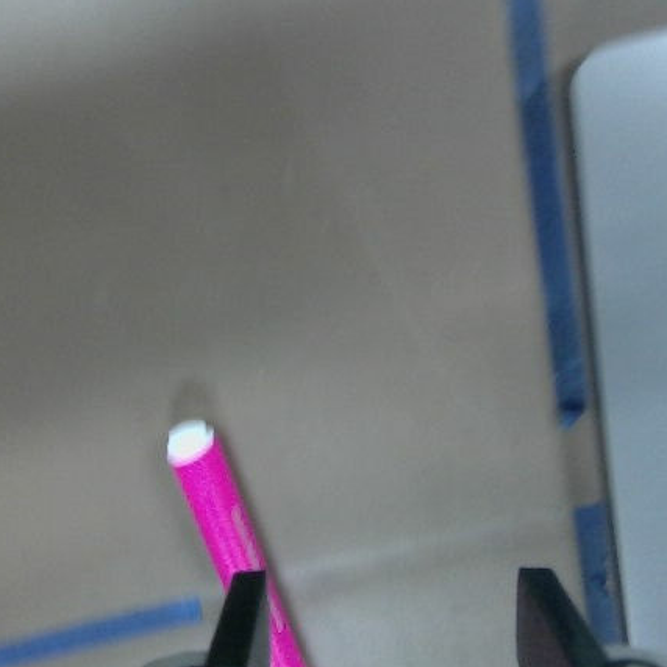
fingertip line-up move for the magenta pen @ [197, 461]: Left 6 cm; up 0 cm
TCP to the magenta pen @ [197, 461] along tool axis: 10 cm
